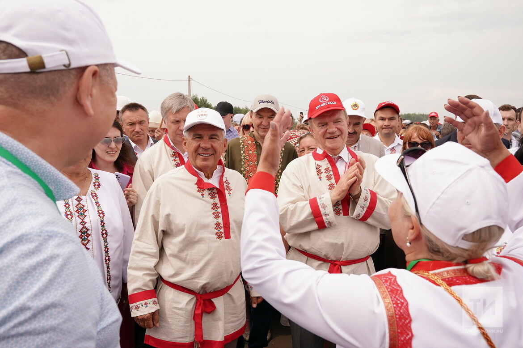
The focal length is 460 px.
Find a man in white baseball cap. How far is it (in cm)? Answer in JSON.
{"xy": [191, 246], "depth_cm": 180.0}
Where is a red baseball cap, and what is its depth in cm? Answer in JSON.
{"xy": [323, 104], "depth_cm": 211.7}
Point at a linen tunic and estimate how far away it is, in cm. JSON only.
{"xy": [103, 227], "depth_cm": 180.0}
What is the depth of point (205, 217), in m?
1.831
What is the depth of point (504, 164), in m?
1.531
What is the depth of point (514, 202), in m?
1.464
